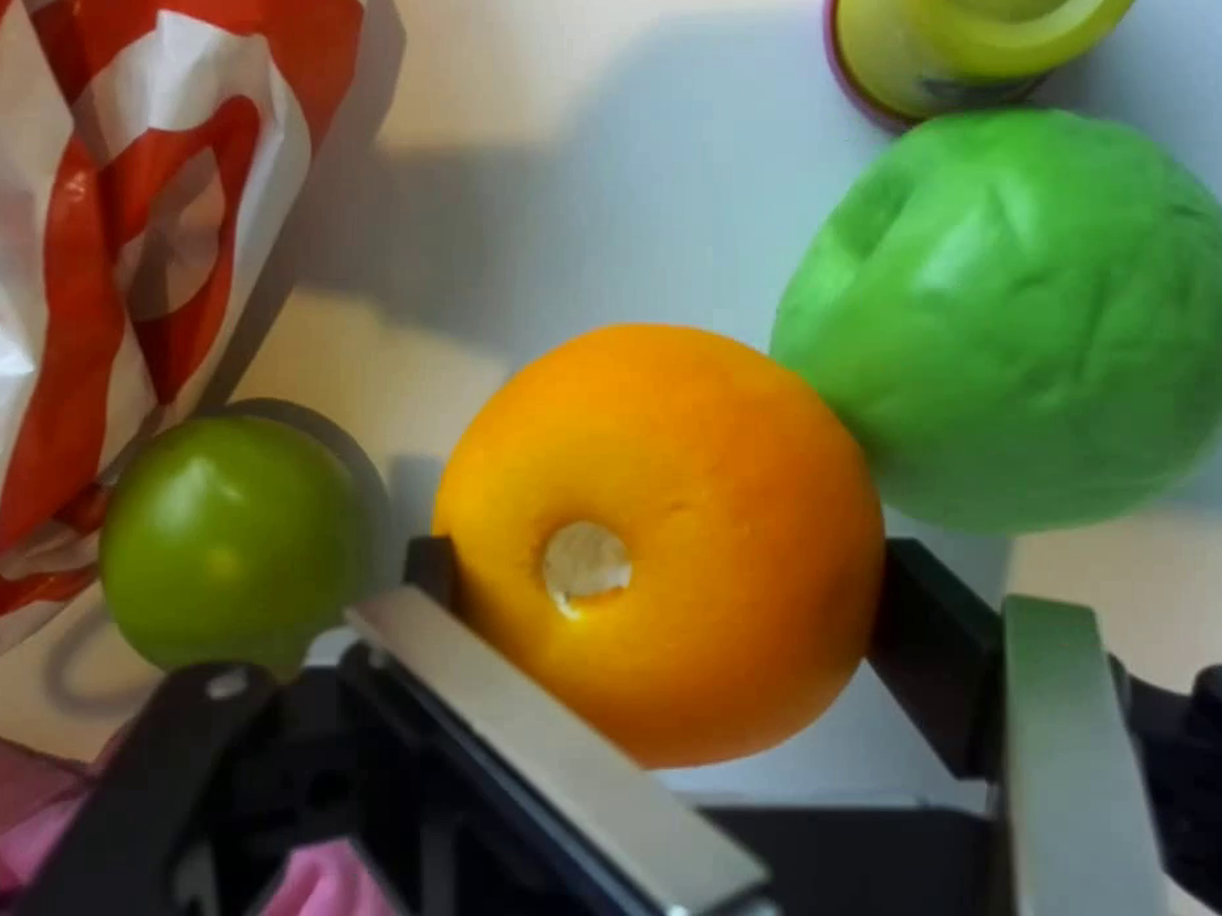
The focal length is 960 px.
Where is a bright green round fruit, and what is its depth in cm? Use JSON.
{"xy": [1018, 329], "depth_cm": 15.0}
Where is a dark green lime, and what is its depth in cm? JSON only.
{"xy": [233, 535], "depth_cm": 21.9}
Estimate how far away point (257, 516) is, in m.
0.221
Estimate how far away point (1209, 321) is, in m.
0.146
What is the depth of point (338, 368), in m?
0.262
